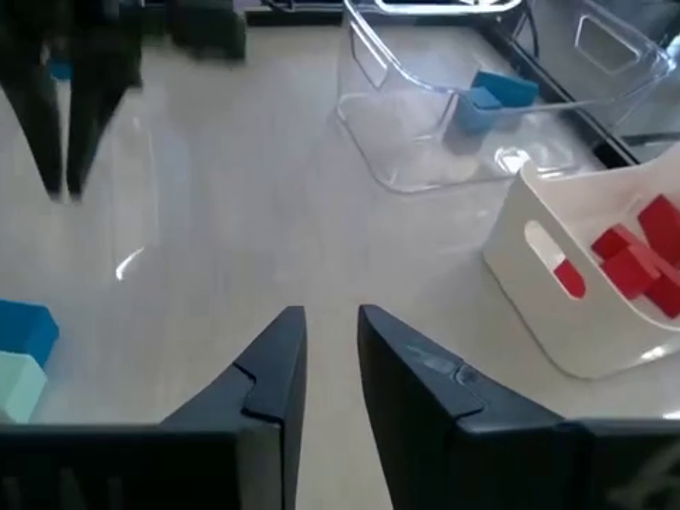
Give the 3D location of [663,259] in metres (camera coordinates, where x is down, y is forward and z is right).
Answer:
(0.004, 0.359, 0.237)

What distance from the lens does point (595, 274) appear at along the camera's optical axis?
0.27 m

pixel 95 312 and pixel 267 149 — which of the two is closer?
pixel 95 312

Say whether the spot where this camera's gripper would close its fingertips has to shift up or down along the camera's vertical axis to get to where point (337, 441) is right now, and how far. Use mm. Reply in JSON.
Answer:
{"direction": "down", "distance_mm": 87}

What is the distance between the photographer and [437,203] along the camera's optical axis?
1.305ft

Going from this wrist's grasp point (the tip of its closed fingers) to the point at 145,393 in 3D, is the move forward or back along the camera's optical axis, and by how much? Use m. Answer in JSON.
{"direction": "forward", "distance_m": 0.144}

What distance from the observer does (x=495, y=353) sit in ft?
1.04

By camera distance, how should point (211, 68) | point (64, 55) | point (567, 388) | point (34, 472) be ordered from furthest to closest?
1. point (211, 68)
2. point (567, 388)
3. point (64, 55)
4. point (34, 472)

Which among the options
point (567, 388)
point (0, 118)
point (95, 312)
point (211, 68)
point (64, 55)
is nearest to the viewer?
point (64, 55)

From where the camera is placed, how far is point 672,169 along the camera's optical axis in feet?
1.28

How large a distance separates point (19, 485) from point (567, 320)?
0.31m

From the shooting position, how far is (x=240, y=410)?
0.06 meters

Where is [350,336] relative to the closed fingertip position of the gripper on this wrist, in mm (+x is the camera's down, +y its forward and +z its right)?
(35, 193, 6)

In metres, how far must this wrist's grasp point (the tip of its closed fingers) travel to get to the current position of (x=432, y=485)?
0.05

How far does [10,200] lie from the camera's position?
1.038ft

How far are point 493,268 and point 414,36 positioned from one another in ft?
1.18

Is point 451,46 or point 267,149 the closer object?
point 267,149

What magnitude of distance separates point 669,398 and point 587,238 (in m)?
0.13

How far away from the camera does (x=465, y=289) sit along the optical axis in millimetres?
345

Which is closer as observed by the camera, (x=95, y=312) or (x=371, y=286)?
(x=95, y=312)

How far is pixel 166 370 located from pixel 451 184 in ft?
0.92

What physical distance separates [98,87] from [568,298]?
0.29 meters

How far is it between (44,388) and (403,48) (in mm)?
507

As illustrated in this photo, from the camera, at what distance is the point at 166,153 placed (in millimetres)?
375

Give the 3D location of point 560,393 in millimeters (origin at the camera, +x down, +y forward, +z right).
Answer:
(88, 308, 140)

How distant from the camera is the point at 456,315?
13.00 inches

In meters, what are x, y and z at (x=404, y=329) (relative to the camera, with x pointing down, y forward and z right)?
(0.015, 0.093, 0.012)
